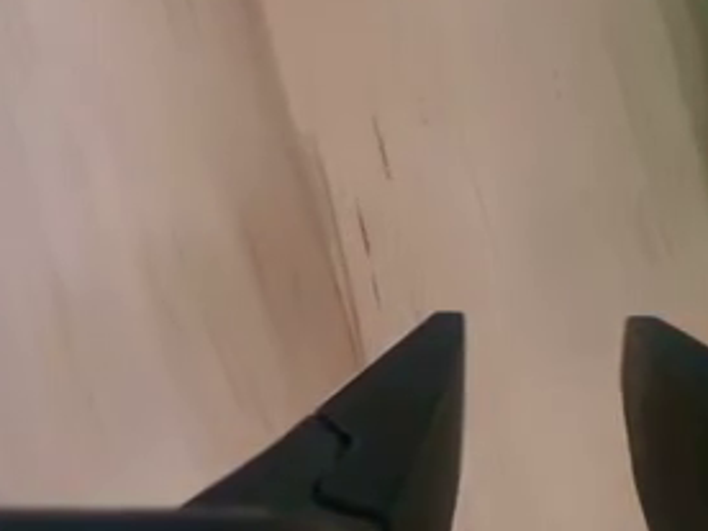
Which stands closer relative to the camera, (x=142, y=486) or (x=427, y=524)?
(x=427, y=524)

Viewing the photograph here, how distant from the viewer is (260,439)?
0.217 meters

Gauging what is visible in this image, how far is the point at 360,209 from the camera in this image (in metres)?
0.220

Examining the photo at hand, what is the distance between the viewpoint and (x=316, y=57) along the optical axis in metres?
0.219

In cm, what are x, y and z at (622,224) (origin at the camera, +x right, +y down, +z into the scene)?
(7.6, -1.1, 22.9)

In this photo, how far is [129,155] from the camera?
0.699 feet

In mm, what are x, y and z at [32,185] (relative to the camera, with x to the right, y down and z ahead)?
(-75, -19, 211)

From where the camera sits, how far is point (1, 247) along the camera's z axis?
0.210 m

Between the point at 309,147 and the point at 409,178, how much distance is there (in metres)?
0.027

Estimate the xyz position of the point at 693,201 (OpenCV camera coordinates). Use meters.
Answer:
(0.100, -0.018, 0.232)

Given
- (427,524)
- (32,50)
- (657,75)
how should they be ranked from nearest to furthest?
(427,524) < (32,50) < (657,75)

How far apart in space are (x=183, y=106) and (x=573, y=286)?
0.114m

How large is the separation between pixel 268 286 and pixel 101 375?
0.044 meters

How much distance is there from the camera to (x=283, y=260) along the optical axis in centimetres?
21.8

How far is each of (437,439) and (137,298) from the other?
0.148m

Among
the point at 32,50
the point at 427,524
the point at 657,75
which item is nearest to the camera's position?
the point at 427,524

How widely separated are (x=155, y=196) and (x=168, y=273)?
1.9cm

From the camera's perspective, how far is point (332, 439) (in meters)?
0.072

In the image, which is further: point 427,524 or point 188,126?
point 188,126

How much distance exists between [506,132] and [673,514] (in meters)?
0.155

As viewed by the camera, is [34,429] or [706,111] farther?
[706,111]

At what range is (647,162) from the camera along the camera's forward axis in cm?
23.0

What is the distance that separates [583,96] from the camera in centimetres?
22.8
